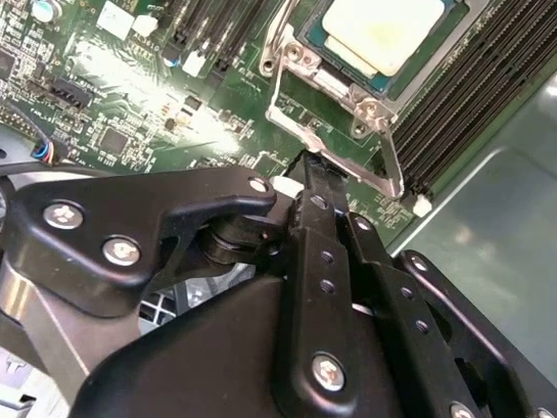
measured distance the thin bright metal lever at (392, 164) to the thin grey metal cpu cover at (329, 84): 0.050m
the thin grey metal cpu cover at (329, 84) depth: 0.188m
the spot at pixel (5, 281) / the spot at pixel (291, 215) distance: 0.073m
depth to the thin bright metal lever at (392, 164): 0.200m
the spot at pixel (107, 262) depth estimate: 0.066m
the spot at pixel (5, 281) distance to camera: 0.070m
sensor-to-spot at pixel (246, 343) distance: 0.069m
the spot at pixel (291, 215) depth: 0.122m
